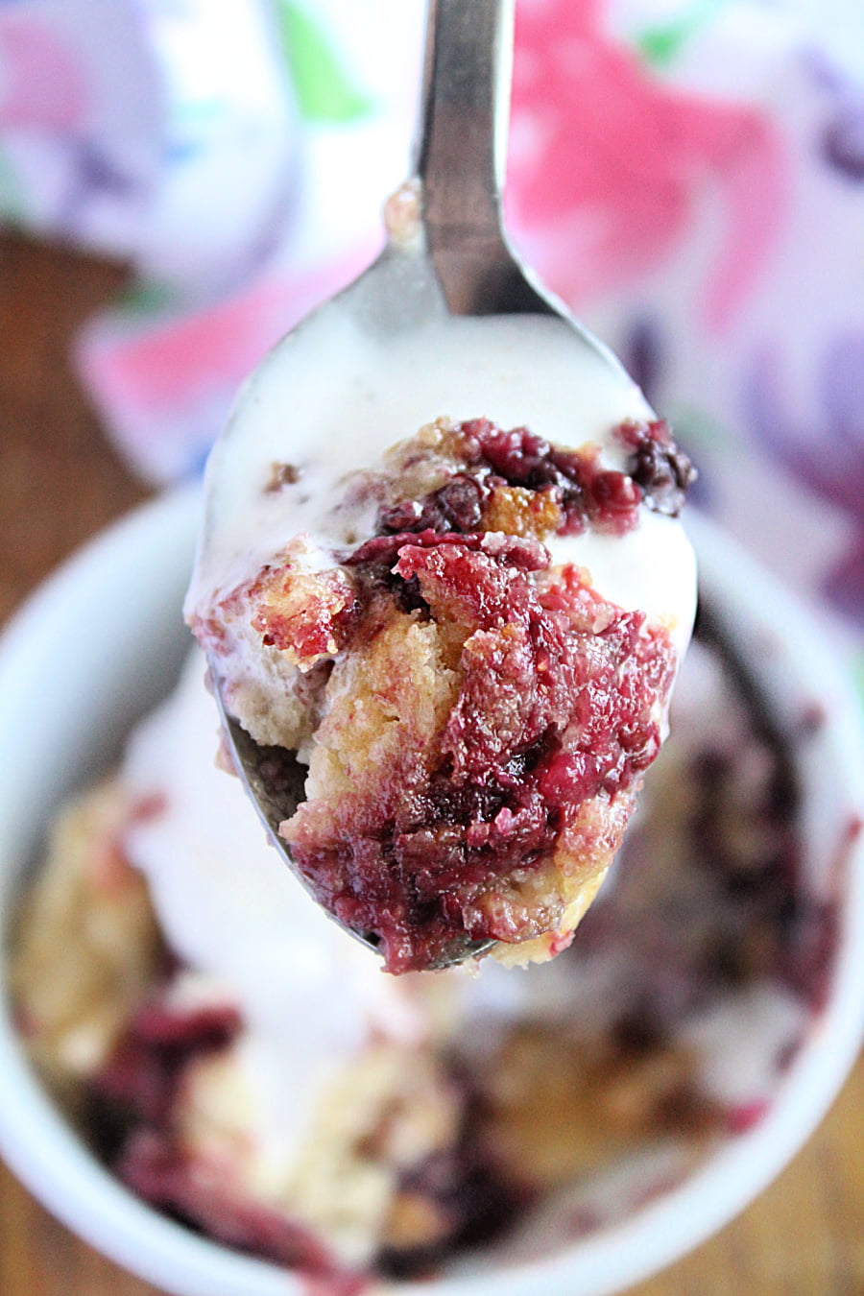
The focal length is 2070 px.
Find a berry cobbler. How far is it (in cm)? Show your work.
Position in the image: (418, 1060)
Edge pixels: (29, 1047), (826, 976)
Size in the image = √((826 − 29)² + (1047 − 976)²) = 800 px
Actual size ≈ 8.5 cm
Distance from the camera = focal length × actual size ÷ size in the image = 2070 × 8.5 ÷ 800 = 22.0 cm
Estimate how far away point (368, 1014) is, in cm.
21.6
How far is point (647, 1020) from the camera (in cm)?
23.3
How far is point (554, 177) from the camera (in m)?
0.256
